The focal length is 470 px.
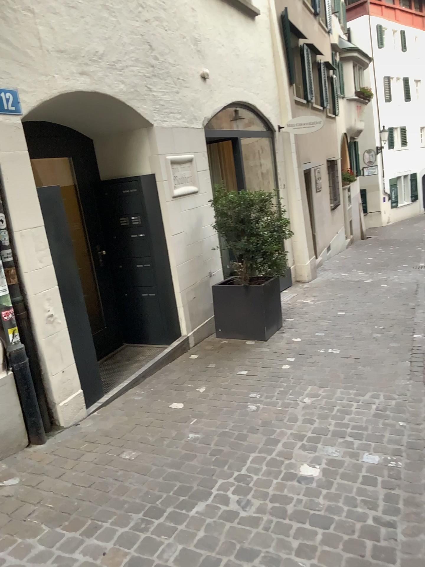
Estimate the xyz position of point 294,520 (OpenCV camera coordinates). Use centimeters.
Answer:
(38, 111, 220)

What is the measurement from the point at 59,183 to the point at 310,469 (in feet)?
8.80

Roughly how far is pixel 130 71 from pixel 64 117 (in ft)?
2.36

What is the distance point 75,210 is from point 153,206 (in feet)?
2.43

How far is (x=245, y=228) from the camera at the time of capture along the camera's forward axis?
488 centimetres

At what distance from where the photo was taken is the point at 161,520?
2.26m

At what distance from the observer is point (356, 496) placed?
235 cm

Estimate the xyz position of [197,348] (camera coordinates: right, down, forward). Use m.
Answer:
(-0.17, 0.69, 4.92)

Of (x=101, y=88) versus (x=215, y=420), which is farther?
(x=101, y=88)

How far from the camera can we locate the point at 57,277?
3320 mm

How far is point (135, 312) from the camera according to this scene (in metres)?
4.84

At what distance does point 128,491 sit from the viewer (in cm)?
250

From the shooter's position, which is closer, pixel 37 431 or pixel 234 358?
pixel 37 431

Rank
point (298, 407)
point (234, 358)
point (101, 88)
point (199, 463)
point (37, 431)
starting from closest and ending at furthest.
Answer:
1. point (199, 463)
2. point (37, 431)
3. point (298, 407)
4. point (101, 88)
5. point (234, 358)

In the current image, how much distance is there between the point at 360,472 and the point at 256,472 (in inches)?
22.1

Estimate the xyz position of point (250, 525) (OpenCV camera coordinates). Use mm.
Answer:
(171, 1129, 2191)

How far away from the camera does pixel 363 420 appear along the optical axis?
3.10 meters

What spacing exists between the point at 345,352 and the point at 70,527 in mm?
2941

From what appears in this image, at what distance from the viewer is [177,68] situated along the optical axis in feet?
16.1

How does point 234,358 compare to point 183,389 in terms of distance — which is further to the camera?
point 234,358

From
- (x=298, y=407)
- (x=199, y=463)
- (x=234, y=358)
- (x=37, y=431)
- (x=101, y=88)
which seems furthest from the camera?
(x=234, y=358)

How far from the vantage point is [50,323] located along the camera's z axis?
3.26 metres

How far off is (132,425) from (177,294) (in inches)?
69.4
